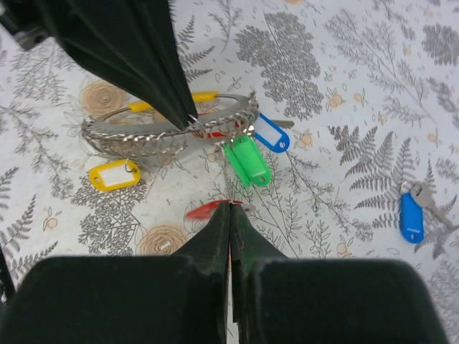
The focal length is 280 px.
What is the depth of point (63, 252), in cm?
21.5
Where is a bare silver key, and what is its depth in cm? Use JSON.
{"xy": [419, 191], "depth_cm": 26.9}
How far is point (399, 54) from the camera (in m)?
0.314
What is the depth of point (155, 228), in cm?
22.9
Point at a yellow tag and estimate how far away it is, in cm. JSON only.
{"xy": [120, 173], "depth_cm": 21.7}
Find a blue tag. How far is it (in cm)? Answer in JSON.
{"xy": [268, 132], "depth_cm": 26.5}
